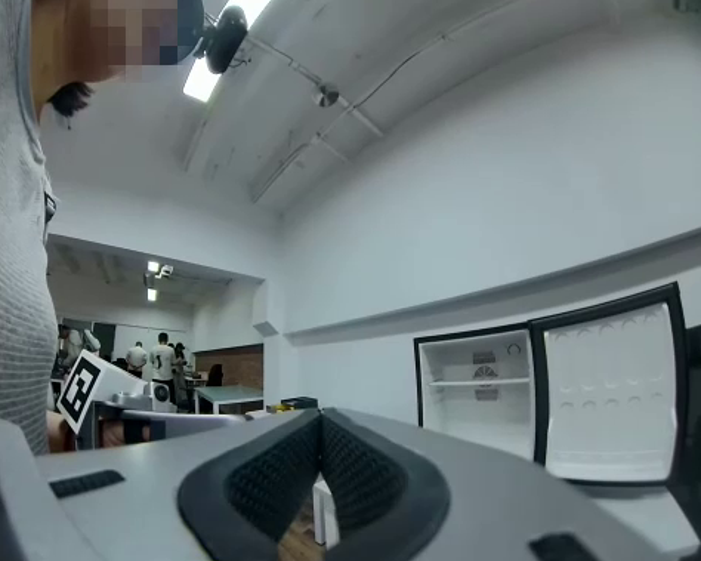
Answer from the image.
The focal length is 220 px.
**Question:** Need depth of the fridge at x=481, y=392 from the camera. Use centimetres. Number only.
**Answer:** 80.0

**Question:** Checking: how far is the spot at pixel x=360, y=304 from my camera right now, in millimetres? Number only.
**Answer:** 1829

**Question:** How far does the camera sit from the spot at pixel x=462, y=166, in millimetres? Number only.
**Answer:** 1442

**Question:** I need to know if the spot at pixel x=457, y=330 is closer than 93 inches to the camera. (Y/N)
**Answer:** Y

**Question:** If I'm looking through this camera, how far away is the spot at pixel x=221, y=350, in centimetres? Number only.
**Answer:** 405.8

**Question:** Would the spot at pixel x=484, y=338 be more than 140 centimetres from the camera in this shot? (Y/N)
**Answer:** N

